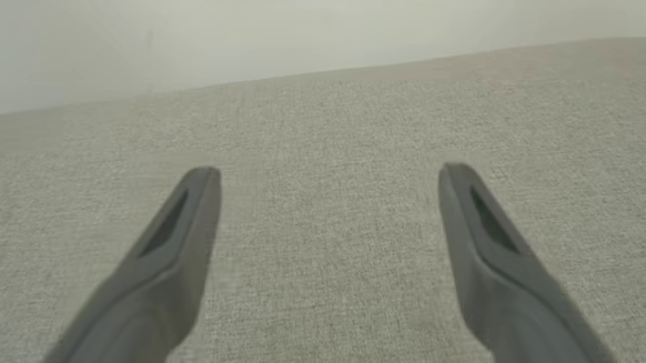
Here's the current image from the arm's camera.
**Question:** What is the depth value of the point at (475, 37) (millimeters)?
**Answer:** It's 570 millimeters away.

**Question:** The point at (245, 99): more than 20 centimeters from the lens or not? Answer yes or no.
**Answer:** yes

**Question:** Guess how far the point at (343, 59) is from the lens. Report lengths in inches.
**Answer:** Its depth is about 22.8 inches.

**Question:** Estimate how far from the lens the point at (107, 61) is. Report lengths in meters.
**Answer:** The depth is 0.571 meters.

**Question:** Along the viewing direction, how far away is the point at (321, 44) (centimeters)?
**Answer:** Looks like 57.0 centimeters.

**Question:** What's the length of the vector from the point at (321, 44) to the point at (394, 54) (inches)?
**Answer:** Approximately 3.1 inches.

